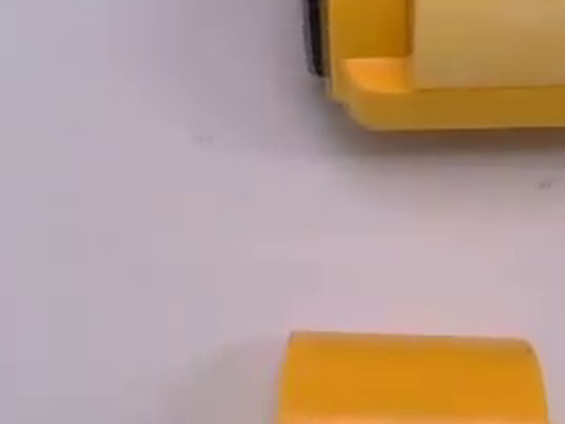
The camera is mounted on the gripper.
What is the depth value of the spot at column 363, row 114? 12.1 centimeters.
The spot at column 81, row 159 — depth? 13.7 centimeters.
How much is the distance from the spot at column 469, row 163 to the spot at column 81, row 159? 6.2 centimeters.
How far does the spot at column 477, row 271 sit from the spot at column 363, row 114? 2.9 centimeters.
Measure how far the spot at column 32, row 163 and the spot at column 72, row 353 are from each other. 3.4 centimeters.
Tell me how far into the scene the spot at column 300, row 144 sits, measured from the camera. 13.5 centimeters.
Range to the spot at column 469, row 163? 13.1 centimeters.
